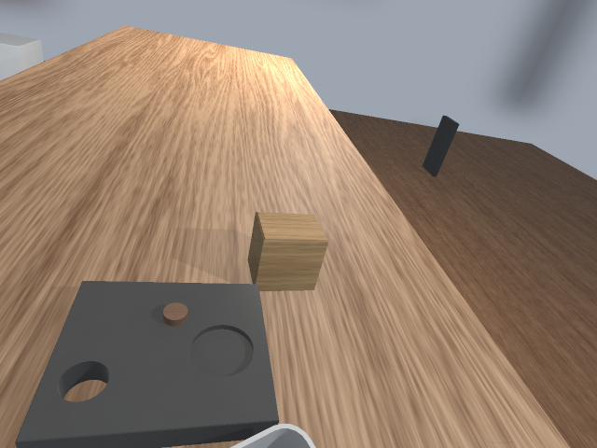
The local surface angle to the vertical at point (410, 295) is 90°.
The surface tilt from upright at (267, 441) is 0°.
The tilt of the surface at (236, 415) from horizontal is 0°.
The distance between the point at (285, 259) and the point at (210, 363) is 10 centimeters.
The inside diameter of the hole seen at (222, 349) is 4 centimeters.
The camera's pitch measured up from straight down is 59°.
